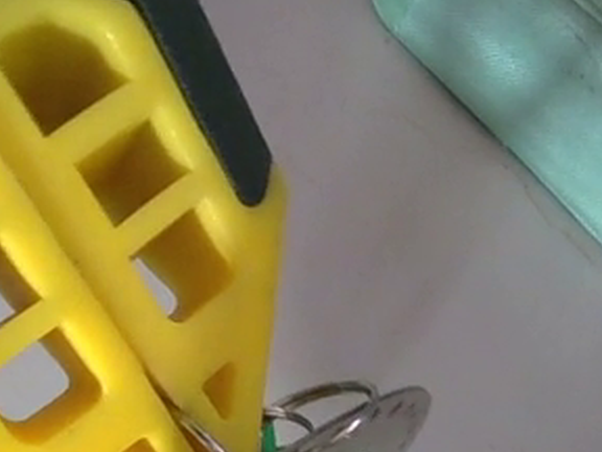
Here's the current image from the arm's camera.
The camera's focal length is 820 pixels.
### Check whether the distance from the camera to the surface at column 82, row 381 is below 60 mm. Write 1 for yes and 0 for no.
0

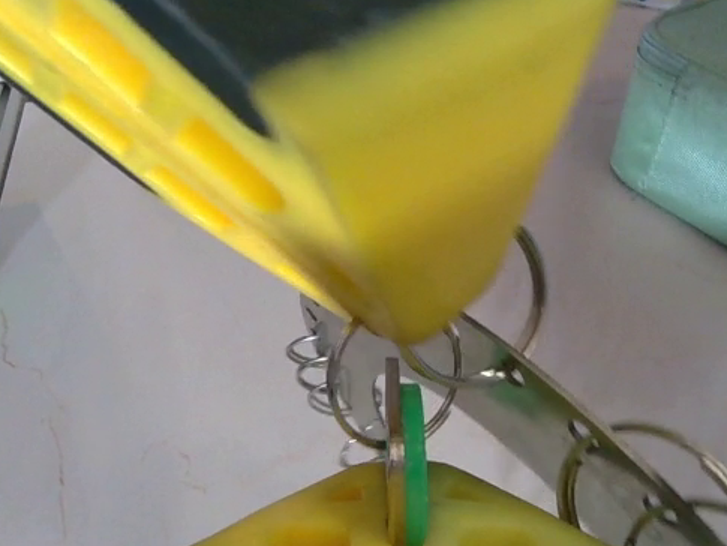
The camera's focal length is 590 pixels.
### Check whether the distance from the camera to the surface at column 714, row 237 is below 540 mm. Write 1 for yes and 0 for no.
1

